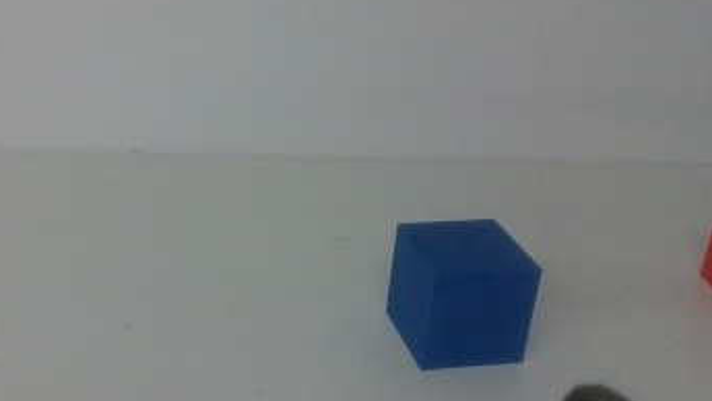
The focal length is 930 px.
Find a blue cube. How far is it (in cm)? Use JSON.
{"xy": [465, 275], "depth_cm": 41.8}
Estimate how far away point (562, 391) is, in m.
0.436
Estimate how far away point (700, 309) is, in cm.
50.7
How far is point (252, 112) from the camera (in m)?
0.658
